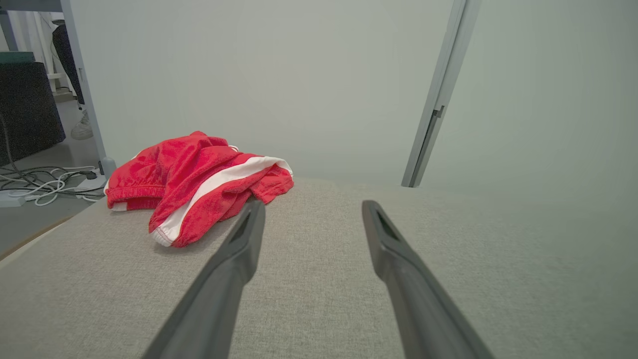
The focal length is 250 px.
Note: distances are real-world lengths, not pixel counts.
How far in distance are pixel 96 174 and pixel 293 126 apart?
1.087 metres

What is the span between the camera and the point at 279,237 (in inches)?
11.80

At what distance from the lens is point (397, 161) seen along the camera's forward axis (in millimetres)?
754

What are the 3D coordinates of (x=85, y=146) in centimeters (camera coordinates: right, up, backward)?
(-142.9, 16.7, -146.3)

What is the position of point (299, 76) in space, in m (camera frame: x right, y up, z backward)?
(-0.048, 0.254, -0.644)

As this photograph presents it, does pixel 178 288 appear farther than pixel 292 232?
No

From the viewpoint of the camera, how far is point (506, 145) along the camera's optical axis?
0.727m

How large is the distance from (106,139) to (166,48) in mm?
362

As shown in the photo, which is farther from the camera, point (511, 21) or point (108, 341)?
point (511, 21)

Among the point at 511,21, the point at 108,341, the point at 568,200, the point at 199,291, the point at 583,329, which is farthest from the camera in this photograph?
the point at 568,200

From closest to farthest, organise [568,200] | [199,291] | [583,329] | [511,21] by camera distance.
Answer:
[199,291] < [583,329] < [511,21] < [568,200]

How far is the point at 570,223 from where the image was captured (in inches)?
16.79

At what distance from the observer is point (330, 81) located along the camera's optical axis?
65.1 centimetres

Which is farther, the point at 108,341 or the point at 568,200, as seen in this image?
the point at 568,200

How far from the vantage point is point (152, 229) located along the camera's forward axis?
247 mm

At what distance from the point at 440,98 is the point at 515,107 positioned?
8.49 inches

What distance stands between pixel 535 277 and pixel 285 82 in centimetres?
62.1

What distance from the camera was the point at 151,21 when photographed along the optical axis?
1.889ft

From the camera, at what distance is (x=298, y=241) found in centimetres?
29.7

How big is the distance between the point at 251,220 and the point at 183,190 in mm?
214

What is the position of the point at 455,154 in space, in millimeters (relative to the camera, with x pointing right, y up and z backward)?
(422, 57, -750)

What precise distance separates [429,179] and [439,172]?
0.122 ft

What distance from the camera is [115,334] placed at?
0.603 feet
